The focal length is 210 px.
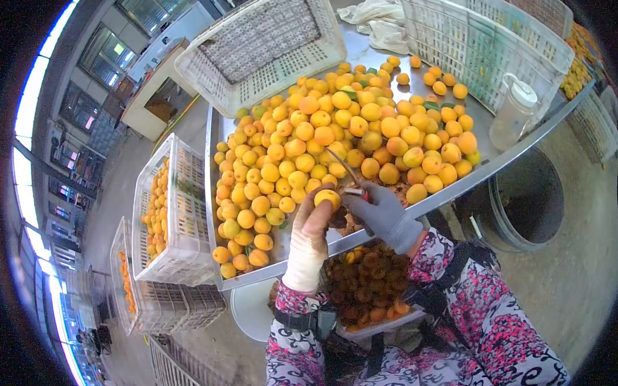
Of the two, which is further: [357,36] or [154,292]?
[357,36]

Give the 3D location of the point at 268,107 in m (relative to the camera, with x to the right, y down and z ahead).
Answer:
(-0.138, -0.281, 0.625)

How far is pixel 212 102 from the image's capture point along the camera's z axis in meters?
0.635

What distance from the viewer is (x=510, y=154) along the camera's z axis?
28.5 centimetres

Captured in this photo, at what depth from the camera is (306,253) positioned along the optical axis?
281 mm

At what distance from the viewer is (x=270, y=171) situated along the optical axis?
485mm

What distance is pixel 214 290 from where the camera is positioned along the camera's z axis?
89.7cm

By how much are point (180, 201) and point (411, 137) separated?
0.674m

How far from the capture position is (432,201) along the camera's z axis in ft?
1.094

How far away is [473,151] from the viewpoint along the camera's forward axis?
0.325m

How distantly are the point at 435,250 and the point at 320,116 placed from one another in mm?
359

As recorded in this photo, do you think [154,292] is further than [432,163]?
Yes

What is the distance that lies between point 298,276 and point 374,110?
1.183 feet

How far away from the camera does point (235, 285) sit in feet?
1.456

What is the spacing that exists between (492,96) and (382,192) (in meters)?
0.468

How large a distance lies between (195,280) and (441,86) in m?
1.089

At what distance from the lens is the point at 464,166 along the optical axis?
33.7 cm

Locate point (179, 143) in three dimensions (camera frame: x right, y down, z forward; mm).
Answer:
(-522, -194, 683)

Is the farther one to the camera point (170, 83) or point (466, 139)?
point (170, 83)

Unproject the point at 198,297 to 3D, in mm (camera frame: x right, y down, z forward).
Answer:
(-533, 493, 775)

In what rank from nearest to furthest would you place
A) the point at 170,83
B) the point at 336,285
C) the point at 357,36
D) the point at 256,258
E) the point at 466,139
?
the point at 466,139, the point at 256,258, the point at 336,285, the point at 357,36, the point at 170,83

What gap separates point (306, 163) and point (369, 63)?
18.25 inches

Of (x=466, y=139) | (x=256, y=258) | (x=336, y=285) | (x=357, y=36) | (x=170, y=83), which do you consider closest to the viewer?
(x=466, y=139)
